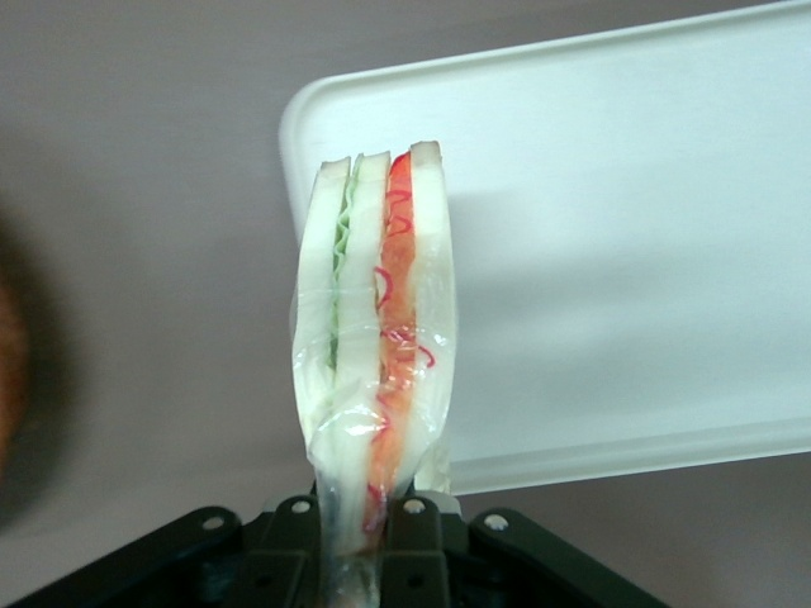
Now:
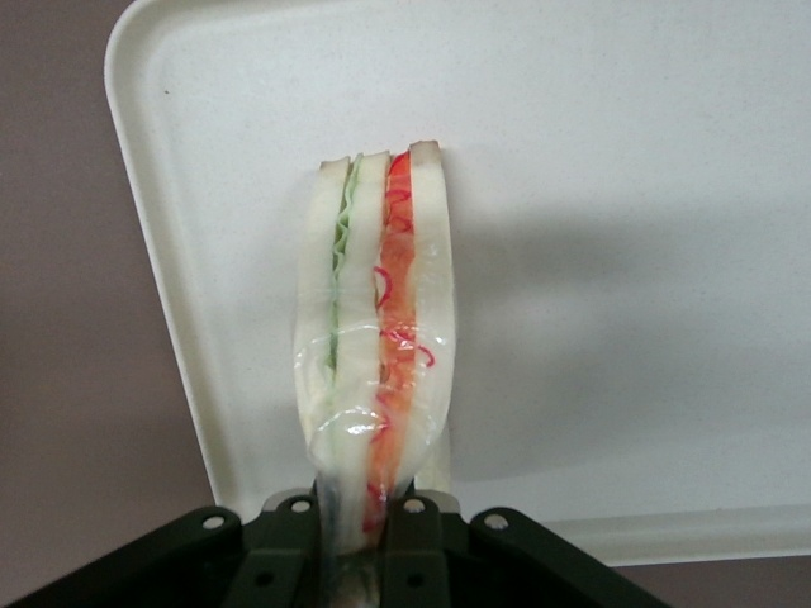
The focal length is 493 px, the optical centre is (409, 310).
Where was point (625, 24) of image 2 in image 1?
[624, 94]
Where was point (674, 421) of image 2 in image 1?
[672, 360]
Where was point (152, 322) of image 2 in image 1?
hidden
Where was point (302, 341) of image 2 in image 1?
moved
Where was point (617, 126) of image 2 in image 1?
[623, 158]
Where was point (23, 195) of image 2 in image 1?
[213, 215]
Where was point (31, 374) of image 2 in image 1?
[205, 345]
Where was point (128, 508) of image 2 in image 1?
[269, 448]
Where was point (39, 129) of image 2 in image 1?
[230, 169]
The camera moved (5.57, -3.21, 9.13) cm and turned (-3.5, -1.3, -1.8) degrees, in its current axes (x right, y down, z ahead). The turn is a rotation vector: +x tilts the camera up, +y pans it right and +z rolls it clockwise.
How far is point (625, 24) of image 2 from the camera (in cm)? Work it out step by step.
Same point in image 1: (624, 94)
Lens distortion: small
Without the rotation = (624, 94) rotated by (3.5, 1.3, 1.8) degrees = (651, 62)
Shift in y = 62 − 24 = 38 px
Pixels from centre = 62 − 310 = -248 px
Depth = (focal length × move down − pixels from centre × move ahead) ÷ shift = (493 × (-3.21) − (-248) × 9.13) ÷ 38 = (-1582.53 − (-2264.24)) ÷ 38 = 681.71 ÷ 38 = 17.9 cm
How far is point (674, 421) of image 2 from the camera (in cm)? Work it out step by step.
Same point in image 1: (672, 360)
Lens distortion: small
Without the rotation = (672, 360) rotated by (3.5, 1.3, 1.8) degrees = (684, 339)
Shift in y = 339 − 421 = -82 px
Pixels from centre = 339 − 310 = 29 px
Depth = (focal length × move down − pixels from centre × move ahead) ÷ shift = (493 × (-3.21) − 29 × 9.13) ÷ (-82) = (-1582.53 − 264.77) ÷ (-82) = -1847.3 ÷ (-82) = 22.5 cm
